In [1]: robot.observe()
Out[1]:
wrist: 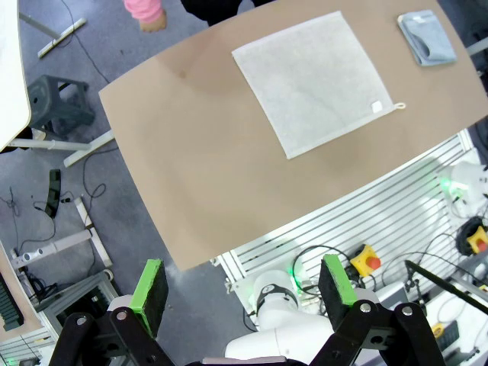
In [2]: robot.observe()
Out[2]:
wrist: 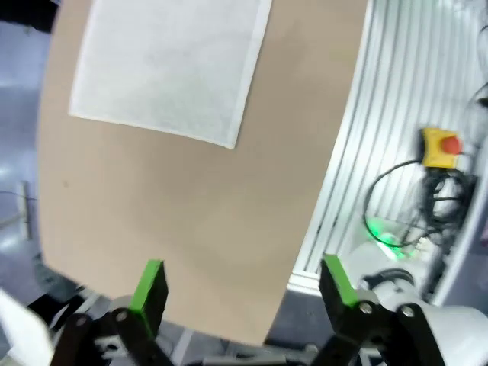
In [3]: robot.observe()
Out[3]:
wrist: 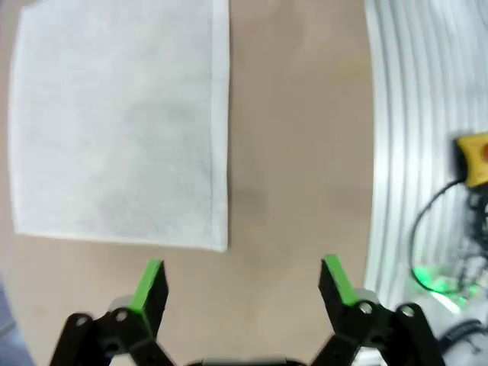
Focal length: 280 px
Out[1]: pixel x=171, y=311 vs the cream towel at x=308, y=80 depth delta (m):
1.02
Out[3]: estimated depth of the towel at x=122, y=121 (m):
0.29
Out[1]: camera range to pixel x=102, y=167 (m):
1.70
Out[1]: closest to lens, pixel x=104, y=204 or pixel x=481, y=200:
pixel x=481, y=200
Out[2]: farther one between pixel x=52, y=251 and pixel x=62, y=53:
pixel x=52, y=251
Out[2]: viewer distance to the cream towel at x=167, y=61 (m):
0.42
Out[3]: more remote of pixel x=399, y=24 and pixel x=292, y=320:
pixel x=399, y=24
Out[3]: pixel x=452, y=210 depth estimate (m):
0.39
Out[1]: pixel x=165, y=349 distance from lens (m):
1.75
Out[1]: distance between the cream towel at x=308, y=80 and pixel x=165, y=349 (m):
1.97
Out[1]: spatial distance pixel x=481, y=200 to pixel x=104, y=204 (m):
2.04
